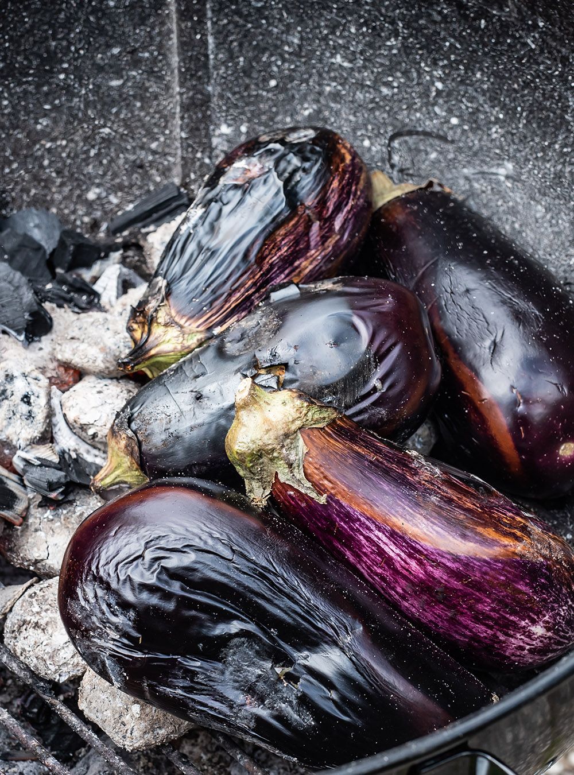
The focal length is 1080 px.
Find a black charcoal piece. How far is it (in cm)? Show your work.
Location: (152, 209)
Edges: (108, 229), (186, 194)
Size in the image = sqrt((186 - 108)^2 + (229 - 194)^2) = 85 px
True size: about 5.5 cm
Distance = focal length * true size / size in the image = 1080 * 5.5 / 85 = 69.9 cm
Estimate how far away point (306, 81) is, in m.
0.685
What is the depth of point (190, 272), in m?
0.568
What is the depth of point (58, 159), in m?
0.694
